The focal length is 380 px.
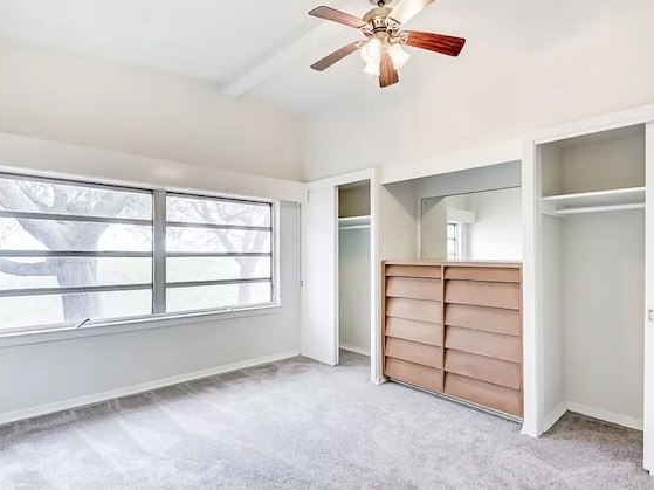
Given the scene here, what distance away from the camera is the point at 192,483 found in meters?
2.21

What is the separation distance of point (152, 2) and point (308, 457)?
11.0 ft

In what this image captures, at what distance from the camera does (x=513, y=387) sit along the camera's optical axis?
2.91 metres

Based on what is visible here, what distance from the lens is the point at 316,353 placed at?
184 inches

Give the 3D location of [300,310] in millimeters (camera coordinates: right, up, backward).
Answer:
(-347, -847, -4924)

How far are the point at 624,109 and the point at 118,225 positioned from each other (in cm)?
415

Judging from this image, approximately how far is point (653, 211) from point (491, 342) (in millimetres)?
1405

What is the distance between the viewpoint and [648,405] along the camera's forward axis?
2.26 m

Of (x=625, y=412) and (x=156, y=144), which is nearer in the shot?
(x=625, y=412)

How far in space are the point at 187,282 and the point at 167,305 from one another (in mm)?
311

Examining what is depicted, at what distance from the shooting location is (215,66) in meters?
3.77

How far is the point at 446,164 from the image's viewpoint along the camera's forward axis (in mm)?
3341

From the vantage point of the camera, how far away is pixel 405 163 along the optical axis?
146 inches

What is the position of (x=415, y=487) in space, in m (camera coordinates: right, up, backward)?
(0.51, -1.38, -2.16)

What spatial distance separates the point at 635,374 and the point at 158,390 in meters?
4.07

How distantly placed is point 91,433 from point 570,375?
3.81 m

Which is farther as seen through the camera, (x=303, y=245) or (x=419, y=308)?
(x=303, y=245)

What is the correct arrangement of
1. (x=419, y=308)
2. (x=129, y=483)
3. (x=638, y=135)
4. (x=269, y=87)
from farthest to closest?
1. (x=269, y=87)
2. (x=419, y=308)
3. (x=638, y=135)
4. (x=129, y=483)

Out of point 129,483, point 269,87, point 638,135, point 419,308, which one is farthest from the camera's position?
point 269,87

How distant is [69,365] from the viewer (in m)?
3.28

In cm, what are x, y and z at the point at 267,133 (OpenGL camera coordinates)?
(-74, 137, -471)

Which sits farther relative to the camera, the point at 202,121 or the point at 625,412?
the point at 202,121

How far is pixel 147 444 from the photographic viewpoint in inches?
104
